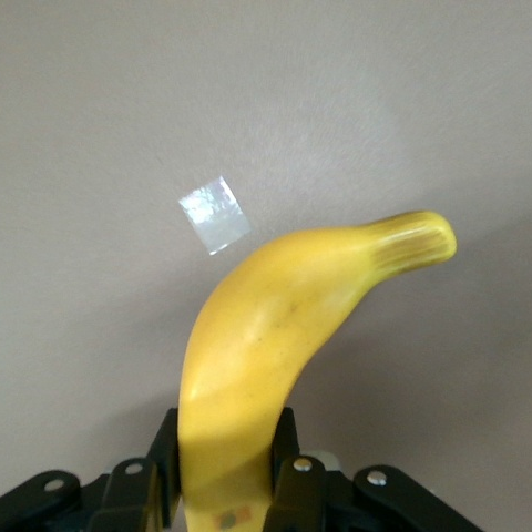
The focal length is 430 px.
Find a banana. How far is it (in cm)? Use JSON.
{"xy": [279, 305], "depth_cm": 13.5}
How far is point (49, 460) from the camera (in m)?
0.22
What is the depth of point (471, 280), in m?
0.20
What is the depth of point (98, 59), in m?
0.20
